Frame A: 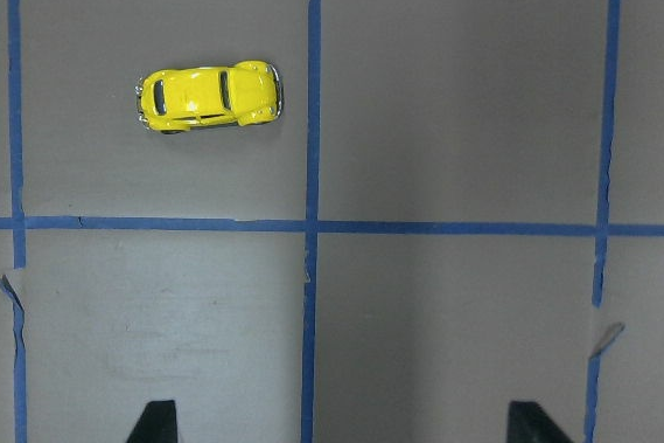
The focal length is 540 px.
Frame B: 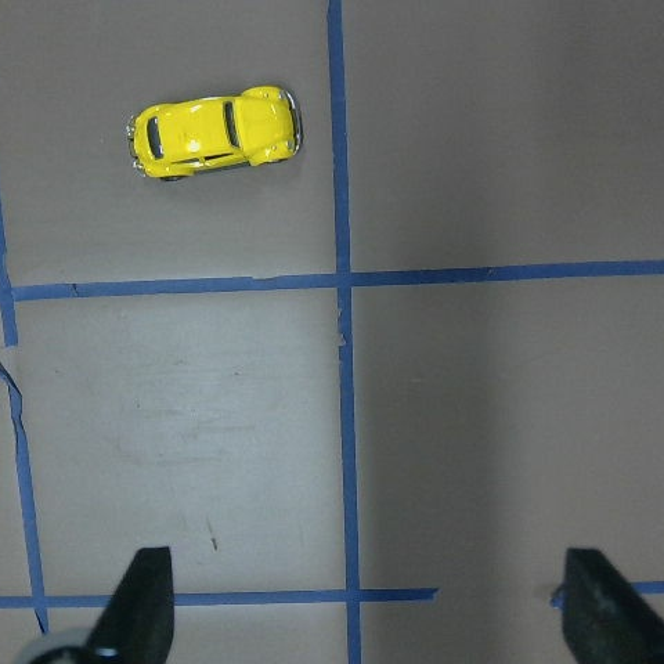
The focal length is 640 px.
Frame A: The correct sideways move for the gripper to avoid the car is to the right.
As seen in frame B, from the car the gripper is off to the right.
